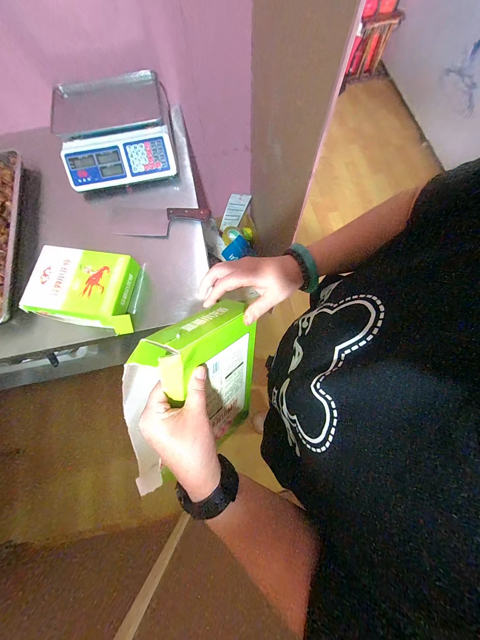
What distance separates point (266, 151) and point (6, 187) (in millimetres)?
788

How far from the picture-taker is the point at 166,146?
2.207 ft

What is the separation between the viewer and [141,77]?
0.699m

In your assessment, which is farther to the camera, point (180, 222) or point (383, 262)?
point (180, 222)

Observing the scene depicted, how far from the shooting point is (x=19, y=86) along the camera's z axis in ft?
2.413

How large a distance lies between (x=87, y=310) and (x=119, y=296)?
7.4 centimetres

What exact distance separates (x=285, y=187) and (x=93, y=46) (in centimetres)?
71.0

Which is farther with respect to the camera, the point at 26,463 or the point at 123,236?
the point at 26,463

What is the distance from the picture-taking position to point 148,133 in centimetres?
67.1

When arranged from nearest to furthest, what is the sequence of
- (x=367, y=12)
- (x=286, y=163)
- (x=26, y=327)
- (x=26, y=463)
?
(x=26, y=327) → (x=286, y=163) → (x=26, y=463) → (x=367, y=12)

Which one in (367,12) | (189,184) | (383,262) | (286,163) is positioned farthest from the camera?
(367,12)

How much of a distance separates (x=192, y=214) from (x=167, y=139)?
0.233m

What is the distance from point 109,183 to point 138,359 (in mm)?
691

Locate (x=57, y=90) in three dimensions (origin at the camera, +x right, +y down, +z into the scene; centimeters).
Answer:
(-53.3, -66.8, 68.8)

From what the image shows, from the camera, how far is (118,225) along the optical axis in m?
0.689

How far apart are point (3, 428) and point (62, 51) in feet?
4.811

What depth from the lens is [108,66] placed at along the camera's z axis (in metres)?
0.741

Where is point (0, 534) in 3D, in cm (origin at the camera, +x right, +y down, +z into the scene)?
(-89.1, 79.8, 87.9)

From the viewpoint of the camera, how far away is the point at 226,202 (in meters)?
1.223

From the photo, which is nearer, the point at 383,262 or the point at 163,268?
the point at 383,262

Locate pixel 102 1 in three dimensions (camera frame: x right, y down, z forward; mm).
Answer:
(-359, -829, 615)

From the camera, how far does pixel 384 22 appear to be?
1635mm

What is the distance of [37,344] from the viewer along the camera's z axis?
0.639m
